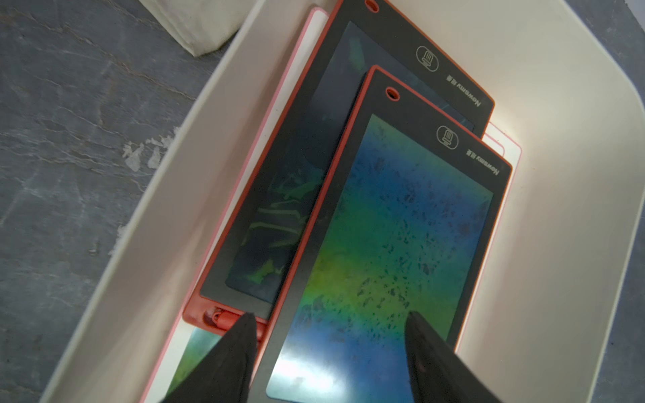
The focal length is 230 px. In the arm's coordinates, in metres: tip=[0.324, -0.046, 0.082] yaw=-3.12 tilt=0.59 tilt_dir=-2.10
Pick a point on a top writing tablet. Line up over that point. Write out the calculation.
Top writing tablet: at (393, 244)
Spot straight below the gripper: (302, 290)
Offset right in the picture ≈ 0.064 m
Offset up in the picture ≈ 0.022 m
Picture right, in the arm's axes = (cos(yaw), sin(yaw)) = (cos(-3.12), sin(-3.12)) = (-1.000, -0.022)
Picture up, in the arm's axes = (-sin(yaw), cos(yaw)) = (0.022, -1.000)
Move = offset right × picture right + offset up × picture up = 0.064 × (-1.000, -0.022) + 0.022 × (0.022, -1.000) = (-0.064, -0.023) m
Target = tip + move = (0.324, -0.046) + (-0.064, -0.023) = (0.260, -0.069) m
Distance to move = √((-0.064)² + (-0.023)²) = 0.068 m
Lined up before the move (within 0.02 m)? 0.068 ≥ 0.02, so no
